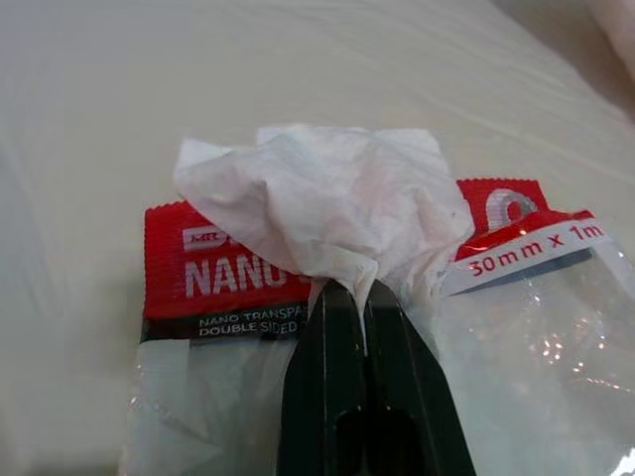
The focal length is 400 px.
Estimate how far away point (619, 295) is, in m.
0.113
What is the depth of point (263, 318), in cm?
10.1
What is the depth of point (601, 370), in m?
0.107
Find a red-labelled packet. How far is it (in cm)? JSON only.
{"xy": [210, 288], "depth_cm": 10.3}
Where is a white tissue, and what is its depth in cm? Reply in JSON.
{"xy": [355, 207], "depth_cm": 10.6}
